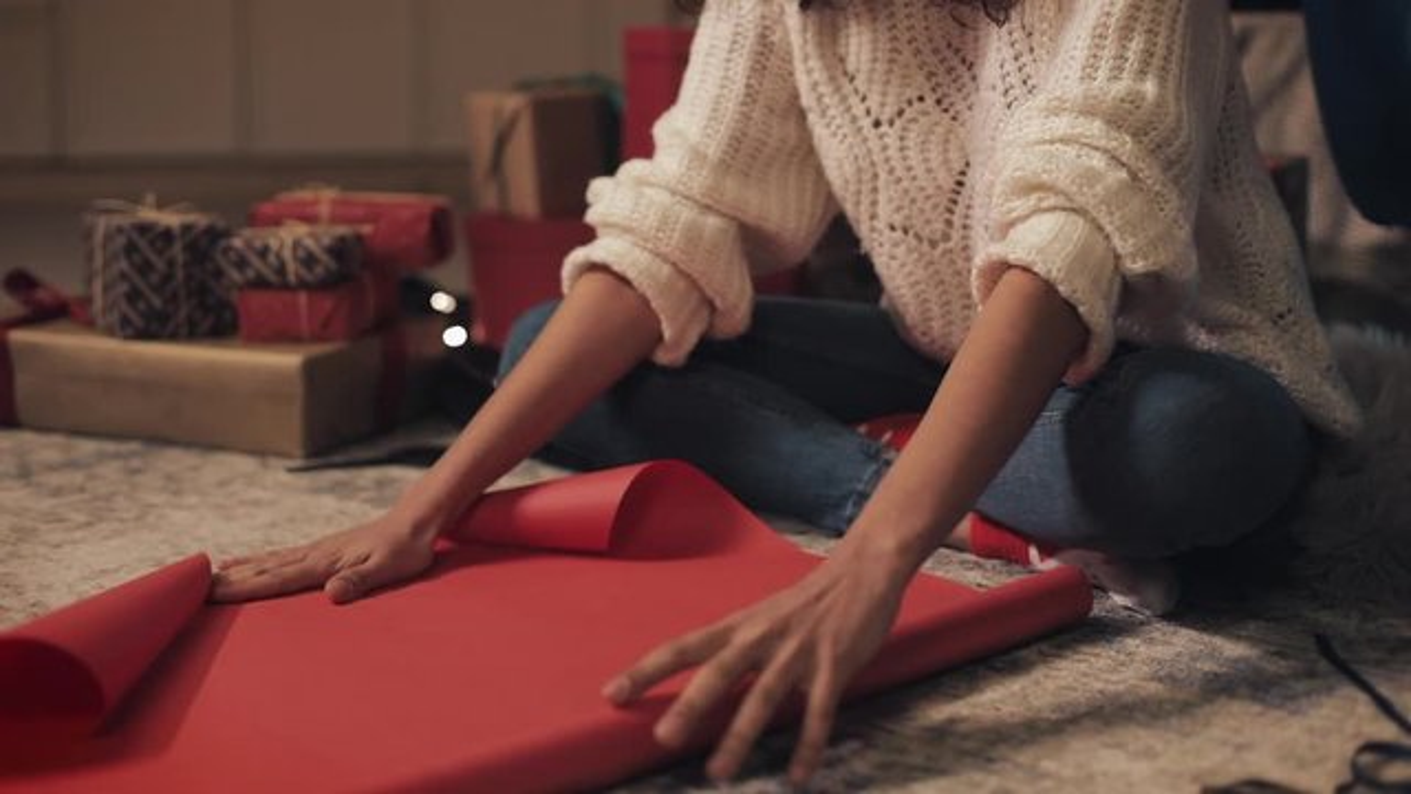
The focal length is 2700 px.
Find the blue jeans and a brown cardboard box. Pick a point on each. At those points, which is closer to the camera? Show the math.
Blue jeans: pixel (1050, 490), depth ~ 206.5 cm
Brown cardboard box: pixel (536, 151), depth ~ 300.1 cm
Compare the depths: 206.5 < 300.1
Closer to the camera: blue jeans
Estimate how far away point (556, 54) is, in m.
3.98
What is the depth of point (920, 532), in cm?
177.4
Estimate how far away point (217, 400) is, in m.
2.55
